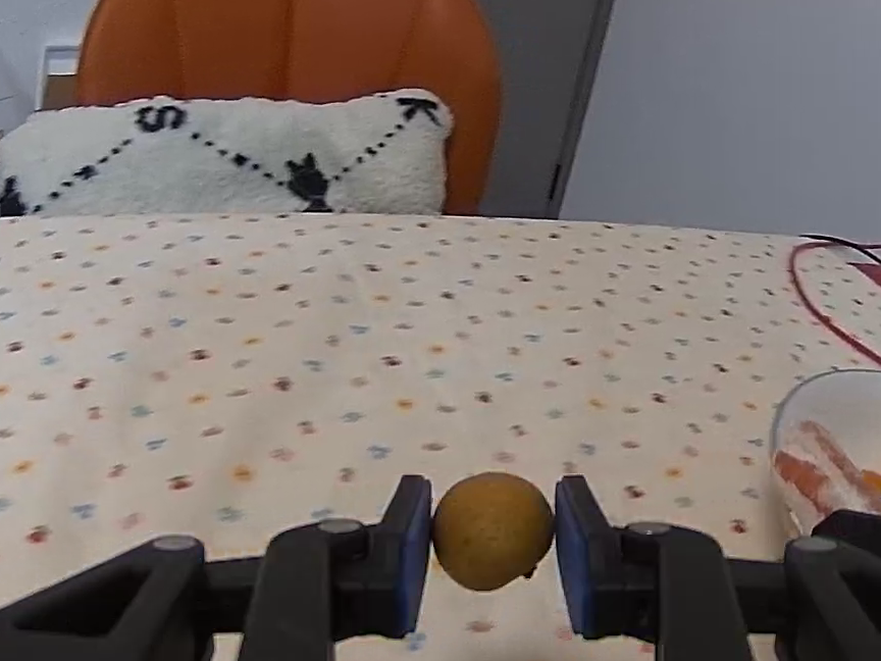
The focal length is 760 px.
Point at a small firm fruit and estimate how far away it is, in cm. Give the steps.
Position in the image: (493, 531)
Edges: (493, 472), (493, 591)
Span in pixels = 591 - 472 = 119 px
Actual span ~ 2.4 cm
Depth = focal length * actual span / span in pixels = 760 * 2.4 / 119 = 15.3 cm
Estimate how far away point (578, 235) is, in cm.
51.8
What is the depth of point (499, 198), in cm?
210.5
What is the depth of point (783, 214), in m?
1.331
